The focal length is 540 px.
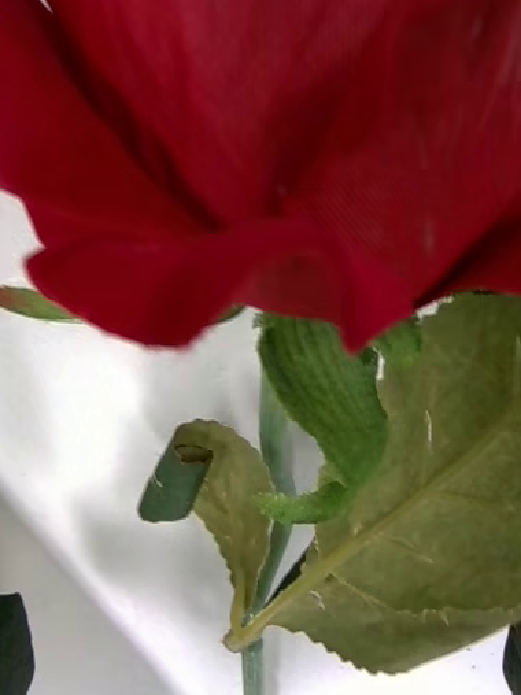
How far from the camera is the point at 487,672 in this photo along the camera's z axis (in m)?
0.148

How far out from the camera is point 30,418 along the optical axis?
119mm

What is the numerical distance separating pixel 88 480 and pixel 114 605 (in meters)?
0.039

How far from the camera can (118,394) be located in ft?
0.383

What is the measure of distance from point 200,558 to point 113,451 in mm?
36

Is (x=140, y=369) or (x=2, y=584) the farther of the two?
(x=2, y=584)

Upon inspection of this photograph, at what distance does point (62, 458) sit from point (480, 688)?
132 millimetres

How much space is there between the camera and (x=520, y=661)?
9.7 centimetres

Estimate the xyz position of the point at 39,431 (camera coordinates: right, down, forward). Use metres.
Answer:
(-0.049, 0.019, 0.120)

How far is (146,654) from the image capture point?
14.6 cm

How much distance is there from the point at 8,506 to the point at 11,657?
38mm

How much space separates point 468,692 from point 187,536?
9.6 cm

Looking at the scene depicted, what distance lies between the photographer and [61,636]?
0.471 ft

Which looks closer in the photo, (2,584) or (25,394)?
(25,394)

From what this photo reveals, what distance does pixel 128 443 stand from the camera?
121 mm

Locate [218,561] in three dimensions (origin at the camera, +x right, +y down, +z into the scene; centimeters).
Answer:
(-1.0, 5.3, 13.4)

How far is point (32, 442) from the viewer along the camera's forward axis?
0.121 meters

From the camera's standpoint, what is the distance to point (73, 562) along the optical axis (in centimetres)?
13.4

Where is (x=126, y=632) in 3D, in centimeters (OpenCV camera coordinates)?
(-3.5, 7.6, 14.3)

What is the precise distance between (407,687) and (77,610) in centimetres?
9.4
